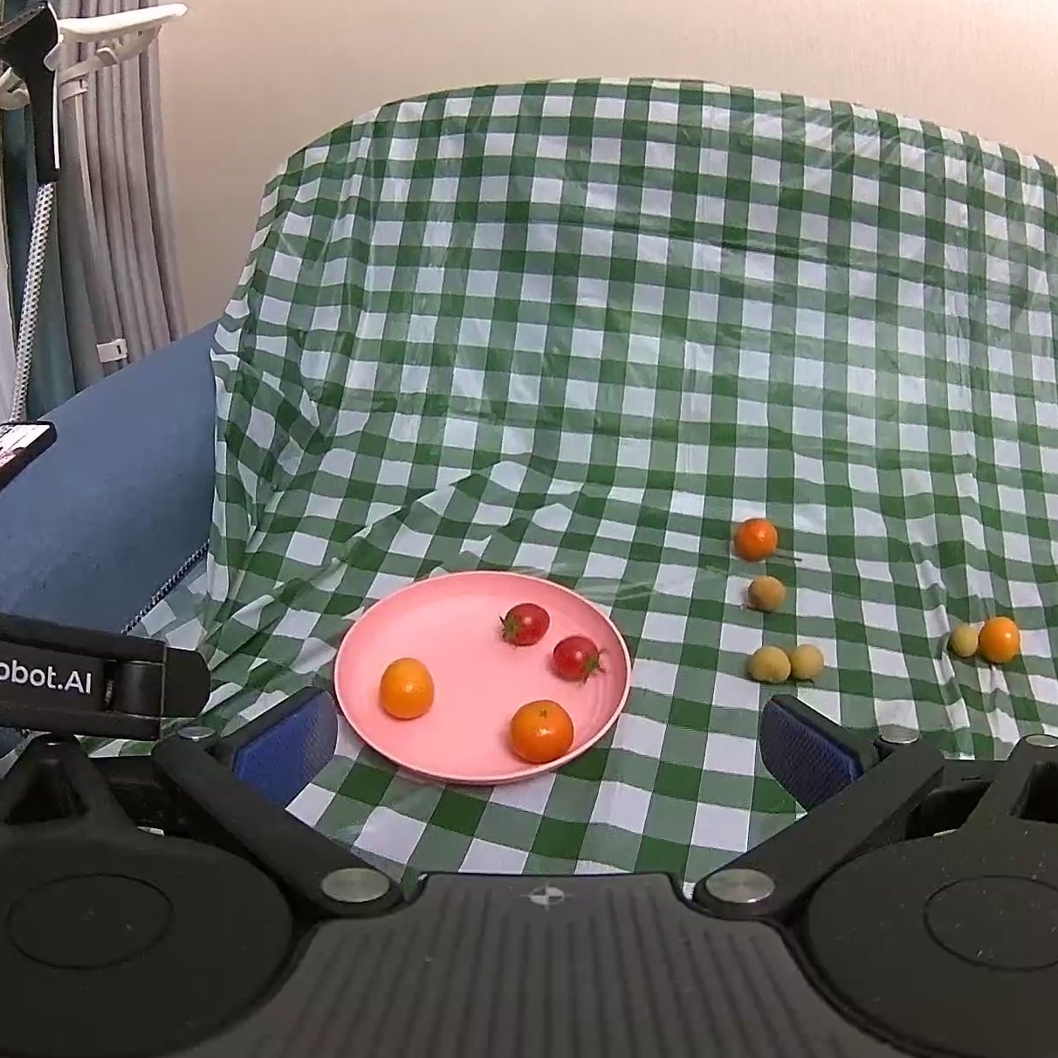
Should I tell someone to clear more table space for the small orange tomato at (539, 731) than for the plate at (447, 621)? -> No
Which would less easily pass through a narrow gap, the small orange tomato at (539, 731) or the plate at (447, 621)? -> The plate
